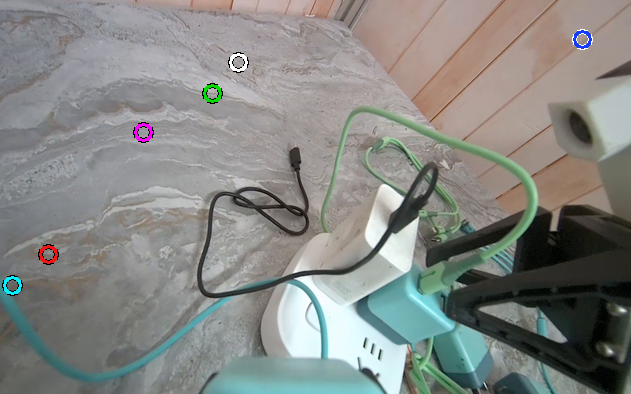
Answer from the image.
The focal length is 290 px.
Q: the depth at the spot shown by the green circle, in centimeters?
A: 28cm
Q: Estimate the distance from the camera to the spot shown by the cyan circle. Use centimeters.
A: 13cm
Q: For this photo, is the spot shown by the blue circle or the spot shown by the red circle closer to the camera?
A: the spot shown by the red circle
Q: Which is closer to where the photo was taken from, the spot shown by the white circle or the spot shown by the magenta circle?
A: the spot shown by the magenta circle
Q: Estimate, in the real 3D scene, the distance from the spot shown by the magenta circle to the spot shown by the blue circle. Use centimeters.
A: 61cm
